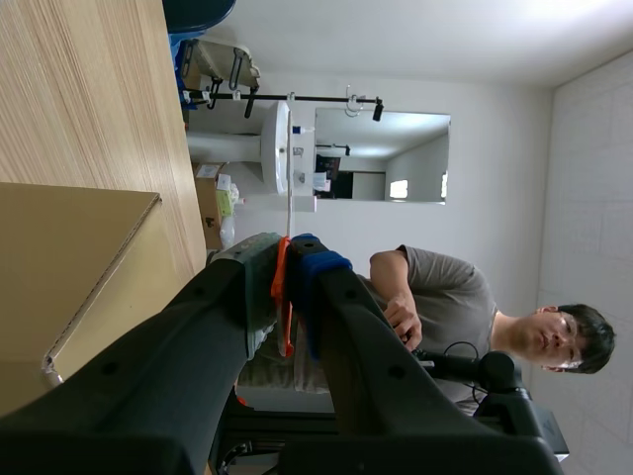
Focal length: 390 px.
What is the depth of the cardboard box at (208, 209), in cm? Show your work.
Real span ≈ 49.8 cm
Edges: (208, 163), (208, 248)
Span in pixels = 248 - 163 = 85 px
Depth = focal length * real span / span in pixels = 390 * 49.8 / 85 = 228.5 cm
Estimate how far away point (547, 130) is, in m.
2.456
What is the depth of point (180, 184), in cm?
51.6
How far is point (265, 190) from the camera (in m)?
2.407
